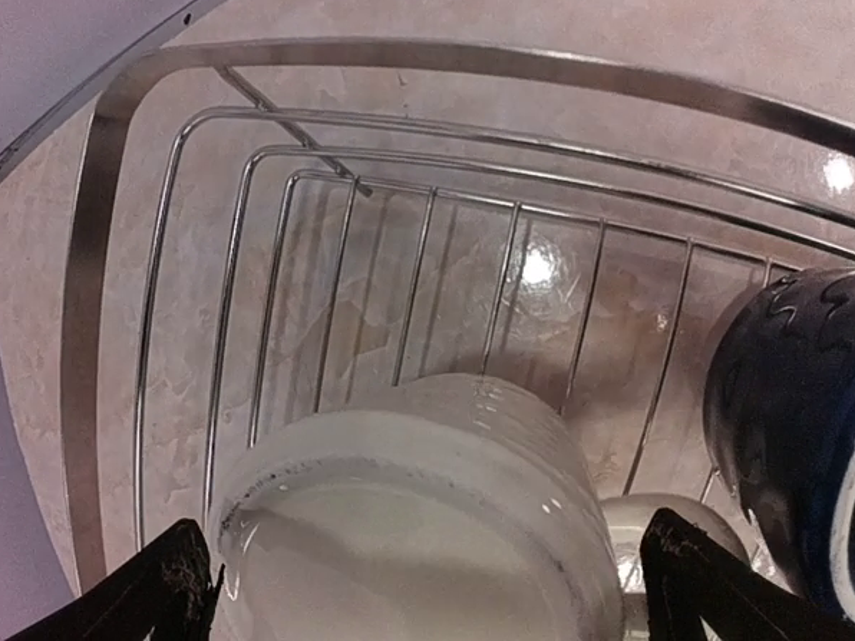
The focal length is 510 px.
The lateral offset of the navy mug from the gripper fingertips is 0.08 m to the right.
